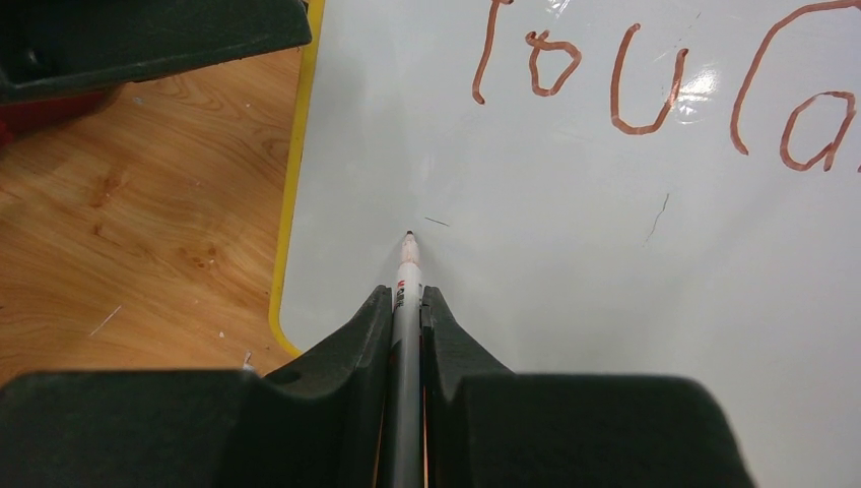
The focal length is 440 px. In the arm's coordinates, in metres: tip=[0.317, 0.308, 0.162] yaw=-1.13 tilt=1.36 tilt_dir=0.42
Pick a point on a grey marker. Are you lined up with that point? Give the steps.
Grey marker: at (408, 266)
Going straight down, the gripper lands at: (410, 299)
Offset right in the image ≈ 0.000 m
Offset up in the image ≈ 0.016 m
Image right, in the arm's axes = (cos(yaw), sin(yaw)) = (cos(-1.13), sin(-1.13)) = (0.427, -0.904)
Image up, in the arm's axes = (-sin(yaw), cos(yaw)) = (0.904, 0.427)
Move = offset right × image right + offset up × image up = 0.000 × (0.427, -0.904) + 0.016 × (0.904, 0.427) = (0.014, 0.007) m
Target = tip + move = (0.317, 0.308) + (0.014, 0.007) = (0.331, 0.315) m
Length of the move = √(0.014² + 0.007²) = 0.016 m
Lined up (within 0.02 m)? 0.016 < 0.02, so yes
